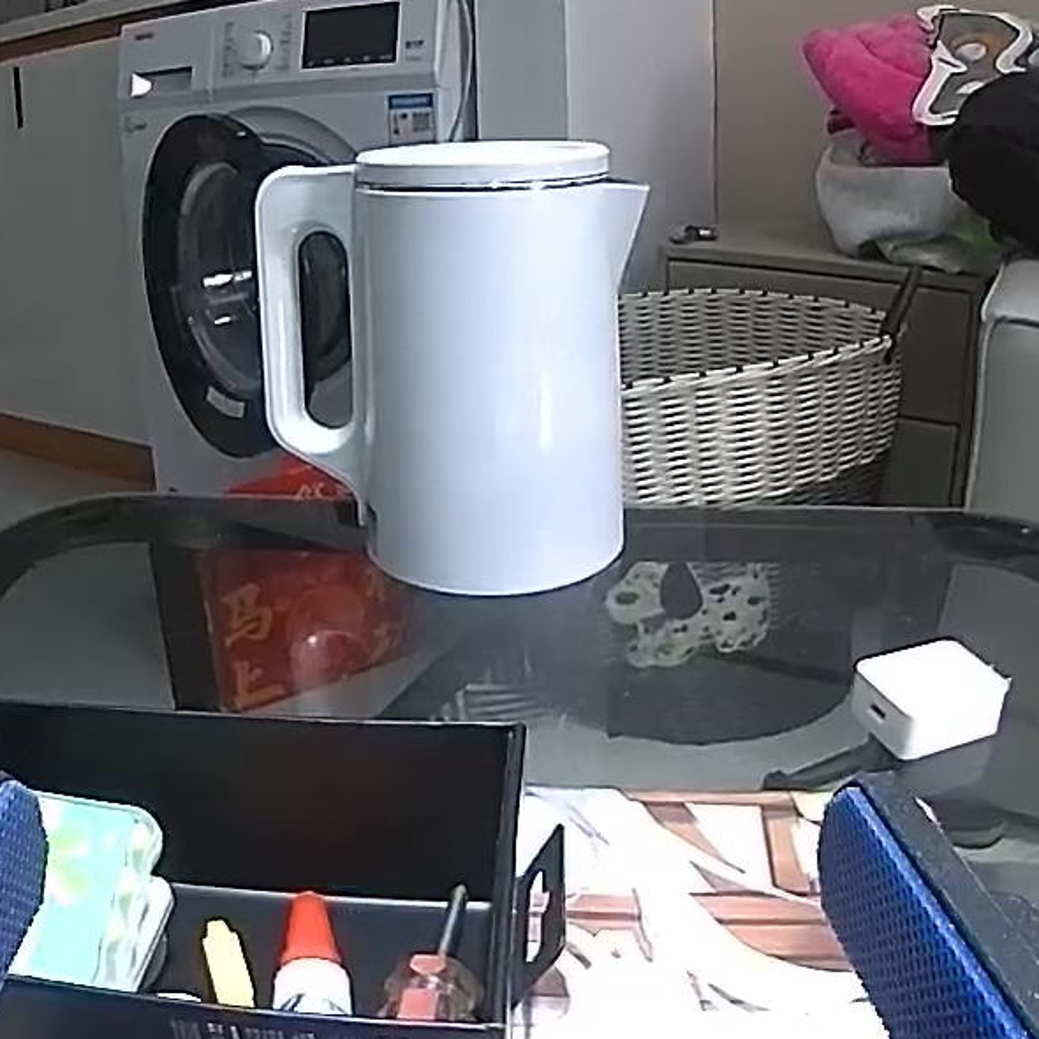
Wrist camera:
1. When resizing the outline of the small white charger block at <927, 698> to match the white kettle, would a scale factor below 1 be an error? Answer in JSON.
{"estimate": "yes"}
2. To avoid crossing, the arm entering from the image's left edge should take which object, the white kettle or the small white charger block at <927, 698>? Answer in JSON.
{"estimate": "the white kettle"}
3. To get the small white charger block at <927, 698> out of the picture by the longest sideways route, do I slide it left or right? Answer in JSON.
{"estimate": "left"}
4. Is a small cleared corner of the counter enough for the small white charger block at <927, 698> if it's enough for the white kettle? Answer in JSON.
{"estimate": "yes"}
